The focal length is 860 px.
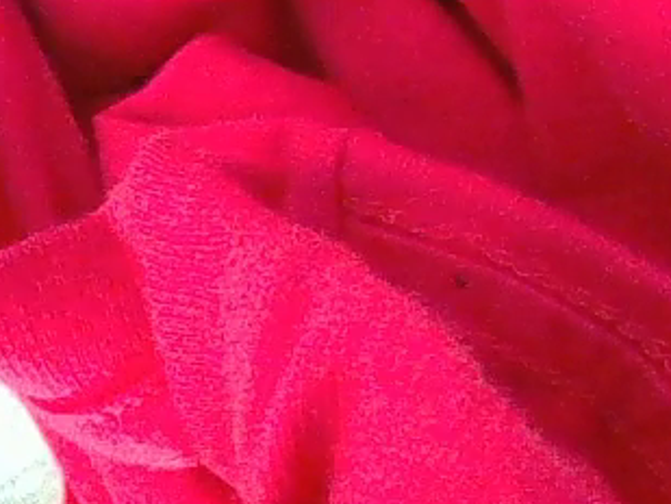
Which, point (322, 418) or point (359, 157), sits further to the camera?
point (359, 157)

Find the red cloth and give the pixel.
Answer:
[526,396]

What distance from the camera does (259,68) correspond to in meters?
0.12

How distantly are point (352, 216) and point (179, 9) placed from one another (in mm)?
51

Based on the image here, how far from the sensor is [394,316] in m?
0.07

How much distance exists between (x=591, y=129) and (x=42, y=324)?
2.70 inches

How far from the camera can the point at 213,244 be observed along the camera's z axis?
8.3cm

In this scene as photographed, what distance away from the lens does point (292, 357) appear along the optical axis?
0.240ft

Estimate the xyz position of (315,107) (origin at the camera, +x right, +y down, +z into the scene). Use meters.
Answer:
(-0.003, -0.020, 0.117)

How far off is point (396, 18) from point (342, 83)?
0.01 metres

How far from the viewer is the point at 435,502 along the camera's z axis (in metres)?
0.06

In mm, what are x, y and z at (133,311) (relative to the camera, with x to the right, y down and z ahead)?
(-23, 7, 97)

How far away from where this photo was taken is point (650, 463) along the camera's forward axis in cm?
8.1

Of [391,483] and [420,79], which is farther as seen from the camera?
[420,79]

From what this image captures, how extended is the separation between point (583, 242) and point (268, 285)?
3.3 centimetres

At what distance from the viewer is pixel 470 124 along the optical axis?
11.7cm

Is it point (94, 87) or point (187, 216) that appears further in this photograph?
point (94, 87)

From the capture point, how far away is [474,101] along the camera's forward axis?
0.383 feet
